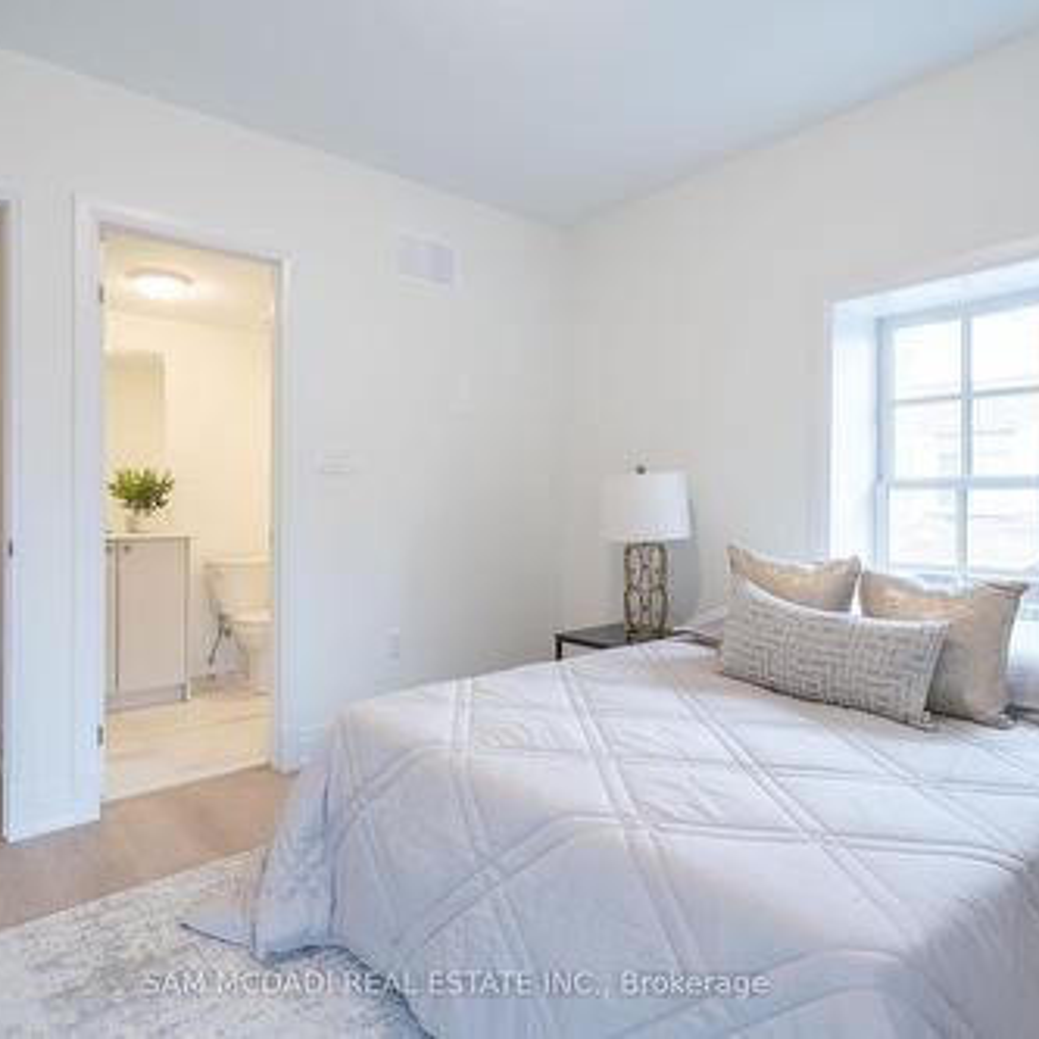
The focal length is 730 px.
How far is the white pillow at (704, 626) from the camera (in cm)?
282.2
